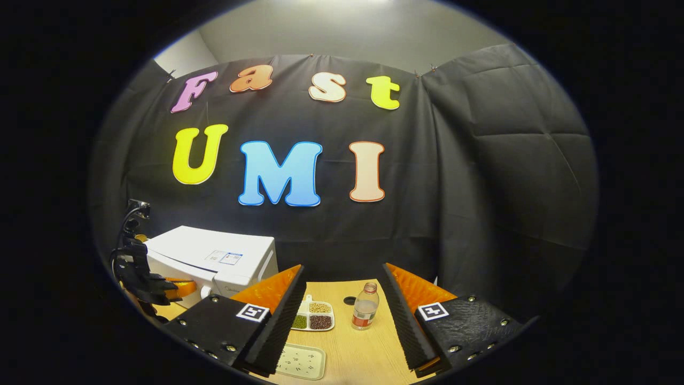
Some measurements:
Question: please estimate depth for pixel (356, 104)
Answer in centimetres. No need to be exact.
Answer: Approx. 92 cm.

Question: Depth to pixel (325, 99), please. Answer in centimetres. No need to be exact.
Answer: Approx. 87 cm.

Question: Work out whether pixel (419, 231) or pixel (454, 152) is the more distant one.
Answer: Pixel (419, 231).

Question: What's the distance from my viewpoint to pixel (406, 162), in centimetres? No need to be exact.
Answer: Approx. 101 cm.

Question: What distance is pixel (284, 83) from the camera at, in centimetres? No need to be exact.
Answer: Approx. 79 cm.

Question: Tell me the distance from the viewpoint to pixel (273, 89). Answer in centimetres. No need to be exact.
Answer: Approx. 78 cm.

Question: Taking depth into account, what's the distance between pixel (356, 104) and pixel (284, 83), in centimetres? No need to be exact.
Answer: Approx. 48 cm.

